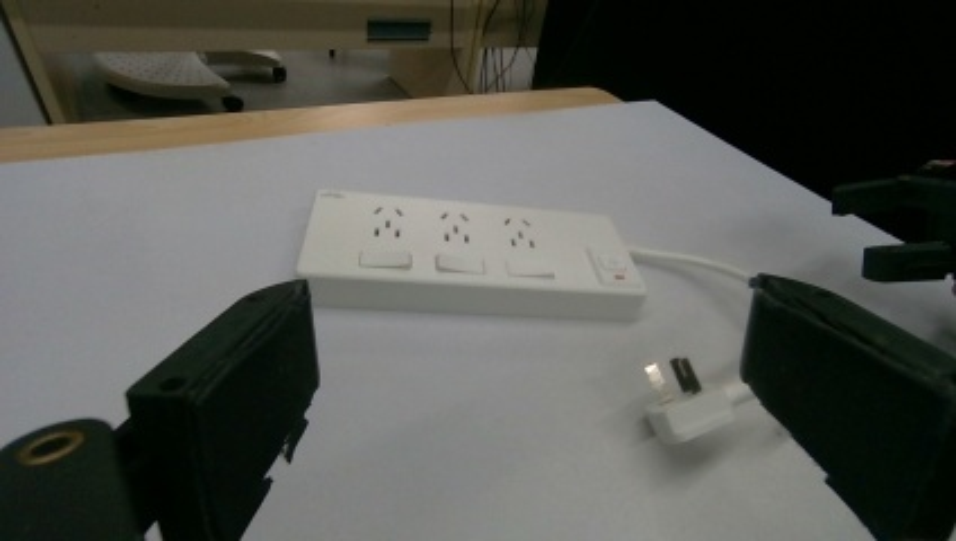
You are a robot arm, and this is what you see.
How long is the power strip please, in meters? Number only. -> 0.209
